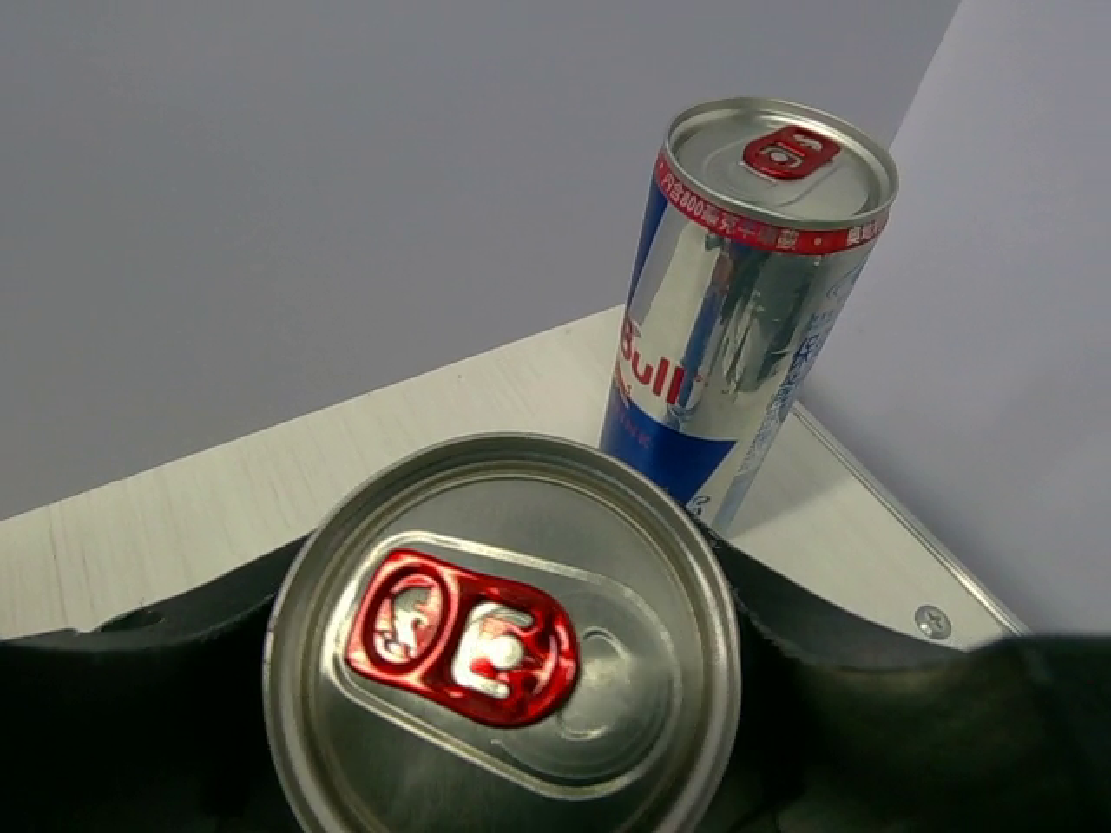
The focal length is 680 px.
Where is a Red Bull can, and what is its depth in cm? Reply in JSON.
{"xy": [769, 195], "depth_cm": 13.9}
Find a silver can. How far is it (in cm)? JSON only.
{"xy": [504, 642], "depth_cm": 7.3}
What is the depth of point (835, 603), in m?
0.225
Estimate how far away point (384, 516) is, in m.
0.084
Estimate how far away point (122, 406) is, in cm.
38.1
